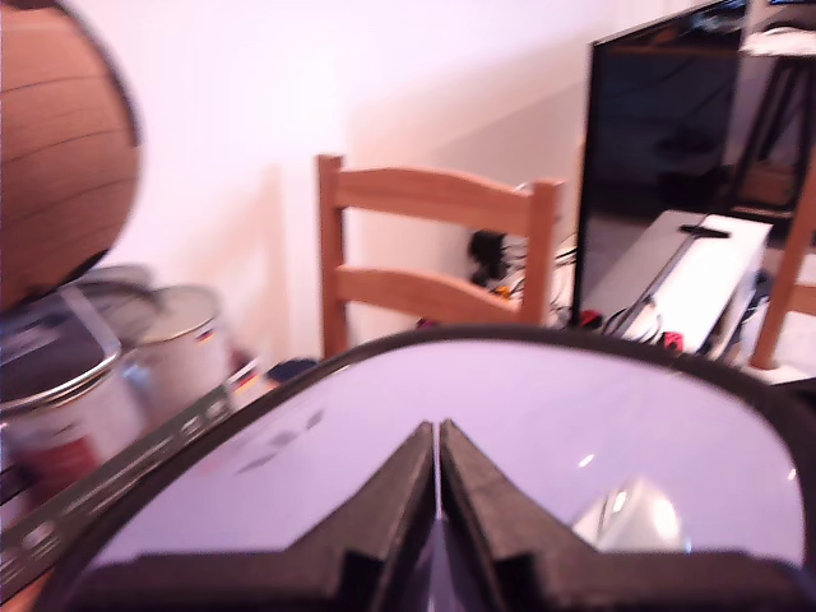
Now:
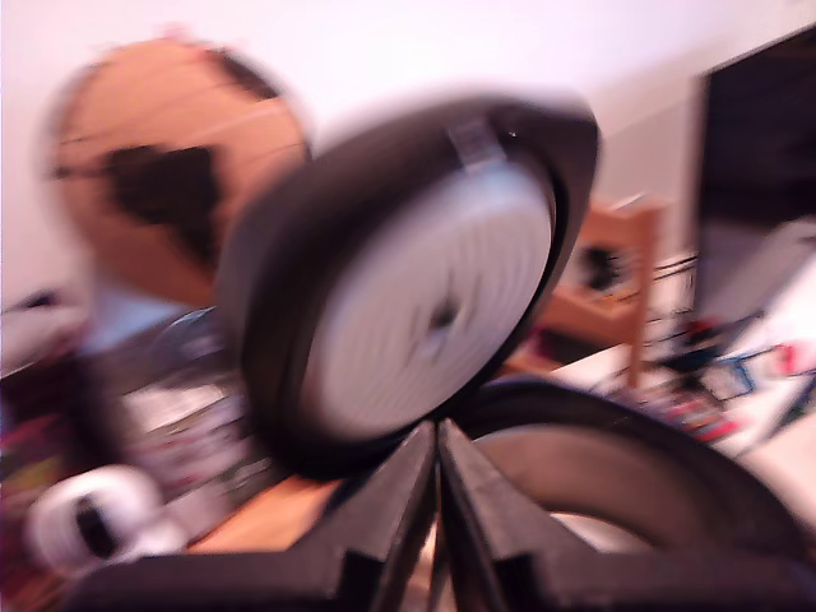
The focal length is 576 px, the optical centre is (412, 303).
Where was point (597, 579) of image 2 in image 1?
on the gripper
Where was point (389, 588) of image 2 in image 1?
on the gripper
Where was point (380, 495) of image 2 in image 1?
on the gripper
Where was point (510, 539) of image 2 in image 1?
on the gripper
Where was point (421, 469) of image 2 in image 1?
on the gripper
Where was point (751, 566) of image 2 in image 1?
on the gripper
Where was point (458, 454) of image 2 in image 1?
on the gripper
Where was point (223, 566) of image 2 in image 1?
on the gripper
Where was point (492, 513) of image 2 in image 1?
on the gripper
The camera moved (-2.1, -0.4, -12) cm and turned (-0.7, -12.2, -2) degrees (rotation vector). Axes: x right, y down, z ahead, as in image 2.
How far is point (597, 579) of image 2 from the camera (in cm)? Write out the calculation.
Same point in image 1: it moves with the camera, so can't triangulate
Estimated depth ≈ 5.3 cm
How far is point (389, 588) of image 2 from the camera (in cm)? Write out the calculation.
Same point in image 1: it moves with the camera, so can't triangulate
Estimated depth ≈ 7.6 cm
